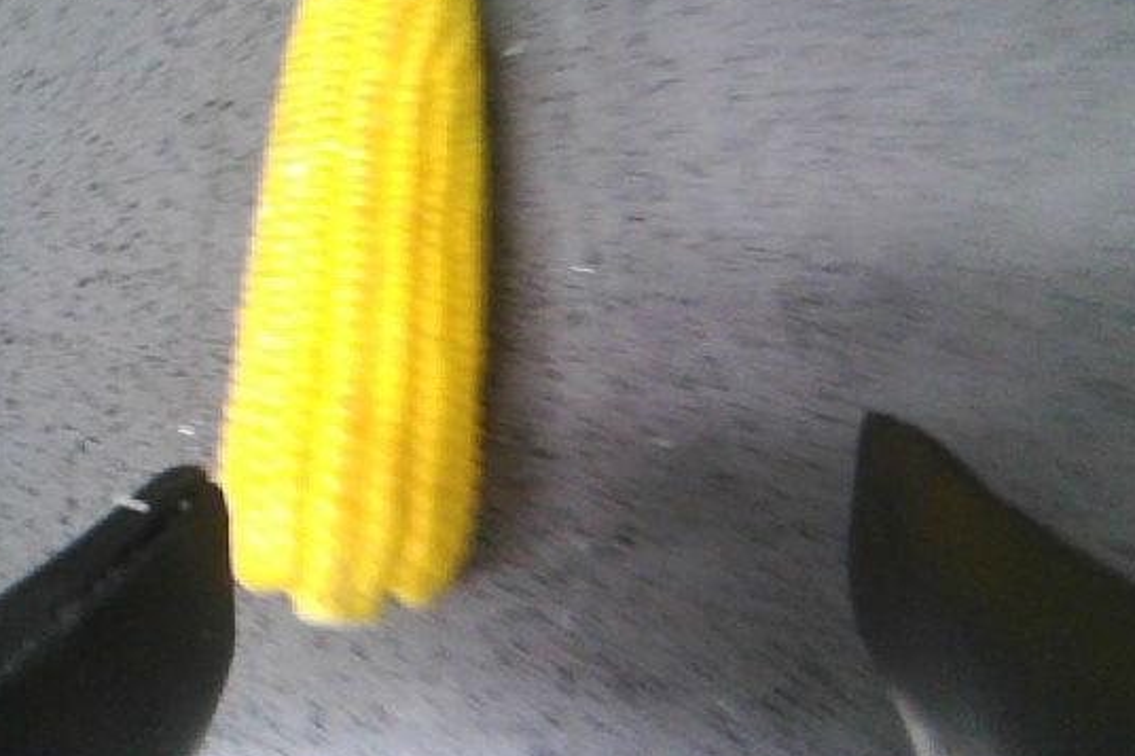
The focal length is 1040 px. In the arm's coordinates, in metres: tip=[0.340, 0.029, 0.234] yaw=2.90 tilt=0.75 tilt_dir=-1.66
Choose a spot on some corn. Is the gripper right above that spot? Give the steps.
Corn: at (352, 420)
Where the gripper would land: (634, 598)
Error right in the picture ~ -0.048 m
Error up in the picture ~ 0.031 m
Picture right, in the arm's axes = (cos(yaw), sin(yaw)) = (cos(2.90), sin(2.90)) = (-0.971, 0.239)
Picture up, in the arm's axes = (-sin(yaw), cos(yaw)) = (-0.239, -0.971)
Move = error right * picture right + error up * picture up = -0.048 * (-0.971, 0.239) + 0.031 * (-0.239, -0.971) = (0.039, -0.042) m
New position = tip + move = (0.340, 0.029) + (0.039, -0.042) = (0.379, -0.013) m
Length of the move = sqrt(0.039**2 + (-0.042)**2) = 0.057 m
Lined up (within 0.02 m)? 0.057 >= 0.02, so no
